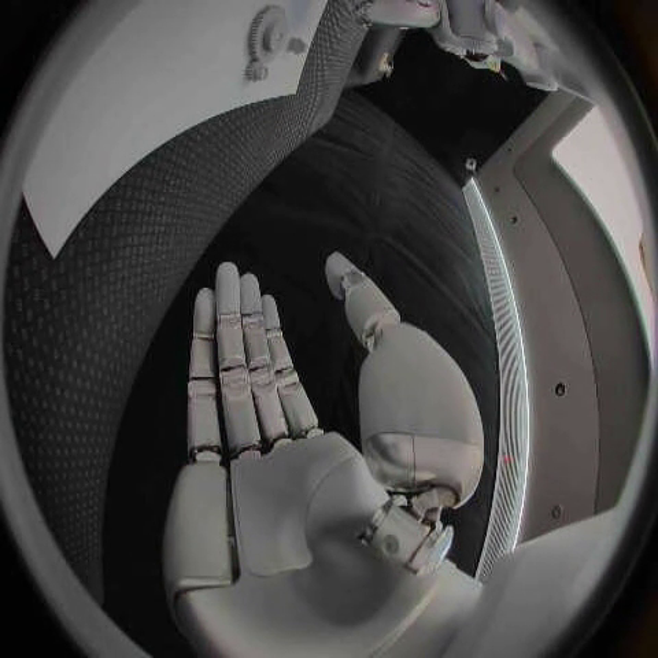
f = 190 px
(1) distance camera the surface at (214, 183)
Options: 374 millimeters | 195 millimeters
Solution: 195 millimeters
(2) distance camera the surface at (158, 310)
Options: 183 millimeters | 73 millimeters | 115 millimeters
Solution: 183 millimeters
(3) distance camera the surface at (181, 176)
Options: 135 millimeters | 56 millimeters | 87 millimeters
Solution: 135 millimeters
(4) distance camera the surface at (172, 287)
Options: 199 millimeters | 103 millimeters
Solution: 199 millimeters
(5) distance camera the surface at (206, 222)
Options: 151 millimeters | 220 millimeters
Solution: 220 millimeters
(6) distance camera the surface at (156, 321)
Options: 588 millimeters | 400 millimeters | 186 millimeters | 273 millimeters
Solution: 186 millimeters
